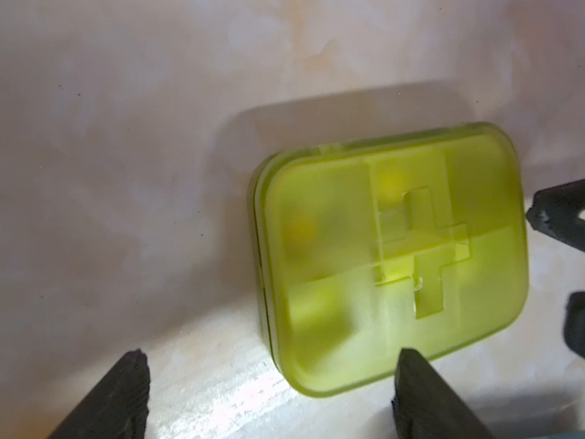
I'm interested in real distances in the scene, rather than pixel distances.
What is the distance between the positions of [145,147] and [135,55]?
0.03 metres

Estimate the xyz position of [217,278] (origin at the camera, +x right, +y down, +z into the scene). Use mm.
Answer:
(-24, 17, 121)

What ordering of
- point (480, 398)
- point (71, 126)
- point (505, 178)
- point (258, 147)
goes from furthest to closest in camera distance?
point (480, 398)
point (505, 178)
point (258, 147)
point (71, 126)

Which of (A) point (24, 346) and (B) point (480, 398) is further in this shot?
(B) point (480, 398)

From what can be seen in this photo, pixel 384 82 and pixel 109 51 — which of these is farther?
pixel 384 82

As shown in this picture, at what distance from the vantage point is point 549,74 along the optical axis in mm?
169

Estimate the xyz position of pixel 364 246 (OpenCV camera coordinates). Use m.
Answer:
(0.022, 0.007, 0.119)

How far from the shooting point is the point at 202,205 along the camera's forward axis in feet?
0.38

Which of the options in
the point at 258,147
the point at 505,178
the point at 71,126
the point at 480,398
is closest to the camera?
the point at 71,126

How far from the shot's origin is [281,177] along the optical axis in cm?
11.0

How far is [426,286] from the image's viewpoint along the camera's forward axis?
13.0 cm

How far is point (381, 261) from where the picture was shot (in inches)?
4.80

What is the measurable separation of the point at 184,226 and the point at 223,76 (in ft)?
0.15

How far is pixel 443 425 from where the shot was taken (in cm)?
7.8

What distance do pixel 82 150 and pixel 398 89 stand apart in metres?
0.11

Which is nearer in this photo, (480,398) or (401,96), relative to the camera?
(401,96)

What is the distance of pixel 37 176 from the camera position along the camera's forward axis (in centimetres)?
9.7

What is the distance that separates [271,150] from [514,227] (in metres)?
0.09

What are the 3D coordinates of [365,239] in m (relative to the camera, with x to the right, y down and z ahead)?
(0.022, 0.005, 0.119)

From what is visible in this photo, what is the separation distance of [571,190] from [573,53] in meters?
0.07

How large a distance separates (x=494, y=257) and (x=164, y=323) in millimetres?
115

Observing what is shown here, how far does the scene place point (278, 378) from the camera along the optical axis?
135 millimetres

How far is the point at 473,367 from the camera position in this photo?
0.561 feet
